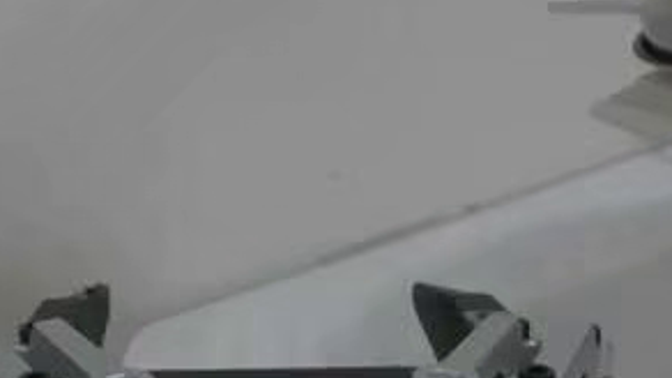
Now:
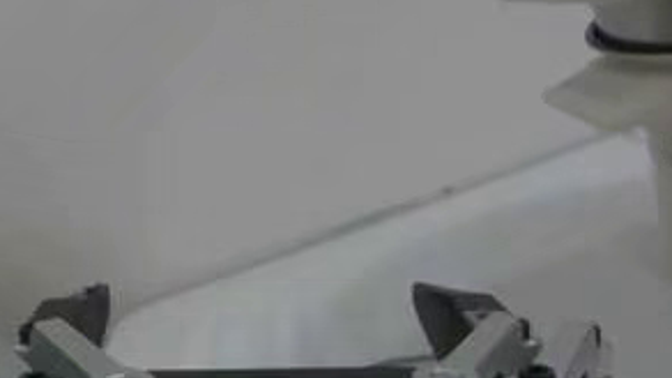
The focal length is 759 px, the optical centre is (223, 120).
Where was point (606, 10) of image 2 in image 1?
[663, 22]
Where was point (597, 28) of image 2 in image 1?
[646, 41]
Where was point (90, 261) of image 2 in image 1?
[102, 270]
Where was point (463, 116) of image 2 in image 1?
[487, 129]
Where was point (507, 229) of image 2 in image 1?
[535, 245]
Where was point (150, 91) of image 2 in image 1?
[169, 98]
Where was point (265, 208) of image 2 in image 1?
[284, 220]
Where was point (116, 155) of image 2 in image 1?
[133, 163]
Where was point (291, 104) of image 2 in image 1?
[312, 115]
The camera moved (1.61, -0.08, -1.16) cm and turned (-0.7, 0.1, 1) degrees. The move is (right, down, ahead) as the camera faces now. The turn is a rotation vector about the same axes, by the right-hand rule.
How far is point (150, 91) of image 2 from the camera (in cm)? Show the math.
Match in image 1: (169, 98)
Lens distortion: small
Corrected for the turn = (169, 98) rotated by (0.7, -0.1, -1) degrees = (167, 90)
Shift in x = 167 - 150 = 17 px
Pixels from centre = 167 - 223 = -56 px
Depth = (focal length × move right - pixels from centre × move ahead) / shift = (759 × 1.61 - (-56) × (-1.16)) / 17 = (1221.99 - 64.96) / 17 = 1157.03 / 17 = 68.1 cm
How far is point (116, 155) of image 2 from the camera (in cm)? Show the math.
Match in image 1: (133, 163)
Lens distortion: small
Corrected for the turn = (133, 163) rotated by (0.7, -0.1, -1) degrees = (132, 155)
Shift in x = 132 - 116 = 16 px
Pixels from centre = 132 - 223 = -91 px
Depth = (focal length × move right - pixels from centre × move ahead) / shift = (759 × 1.61 - (-91) × (-1.16)) / 16 = (1221.99 - 105.56) / 16 = 1116.43 / 16 = 69.8 cm
